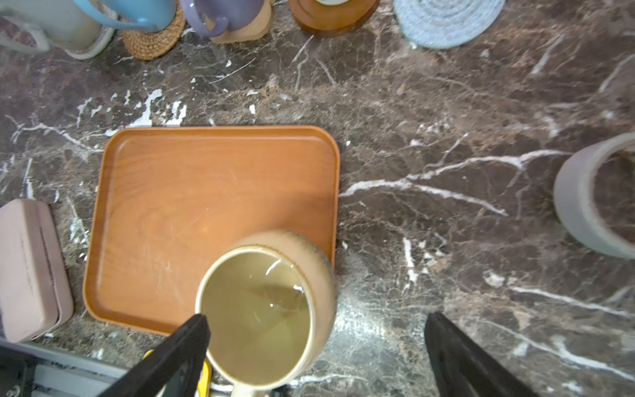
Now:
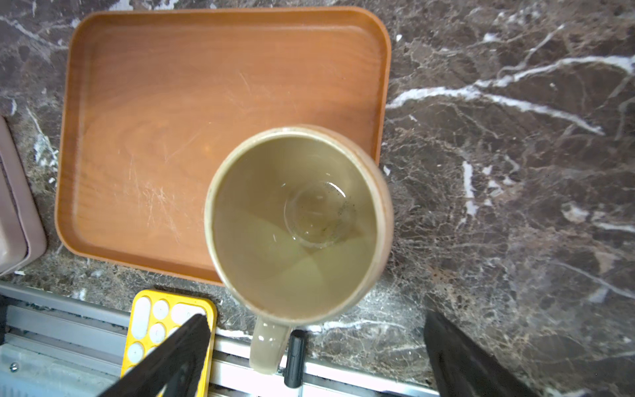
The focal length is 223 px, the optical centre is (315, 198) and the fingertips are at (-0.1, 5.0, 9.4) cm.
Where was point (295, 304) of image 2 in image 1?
[262, 371]
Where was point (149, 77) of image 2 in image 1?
[161, 174]
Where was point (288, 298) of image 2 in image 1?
[259, 366]
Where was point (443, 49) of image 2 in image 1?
[381, 151]
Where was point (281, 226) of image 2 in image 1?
[262, 296]
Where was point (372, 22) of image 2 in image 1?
[325, 136]
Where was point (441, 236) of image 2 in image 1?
[391, 299]
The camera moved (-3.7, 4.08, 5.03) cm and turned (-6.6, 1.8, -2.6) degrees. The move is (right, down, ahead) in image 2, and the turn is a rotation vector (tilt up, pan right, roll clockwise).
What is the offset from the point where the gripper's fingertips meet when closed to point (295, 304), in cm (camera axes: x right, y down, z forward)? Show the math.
In image 1: (262, 371)
Lens distortion: small
With the camera's turn undone = (262, 371) rotated by (6.6, -1.8, 2.6) degrees = (252, 332)
Shift in x = 252 - 295 = -43 px
Pixels from centre = 252 - 315 = -63 px
Depth = (focal length * move right - pixels from centre * move ahead) / shift = (223 * (-3.7) - (-63) * 5.03) / (-43) = (-825.1 - (-316.89)) / (-43) = -508.21 / (-43) = 11.8 cm
Right of the camera ~ -1.1 cm
Down from the camera ~ 5.2 cm
Offset = (right, down, depth) - fingertips = (-1.1, 5.2, 11.8) - (-0.1, 5.0, 9.4) = (-1.0, 0.2, 2.4) cm
Between the fingers? no
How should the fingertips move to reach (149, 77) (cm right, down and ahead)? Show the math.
In image 1: (161, 174)
Lens distortion: small, but non-square pixels can throw off triangulation
Depth by eye ~ 21.7 cm
Right of the camera ~ -16.2 cm
Down from the camera ~ -11.1 cm
Offset = (right, down, depth) - fingertips = (-16.2, -11.1, 21.7) - (-0.1, 5.0, 9.4) = (-16.1, -16.1, 12.3) cm
Between the fingers? no
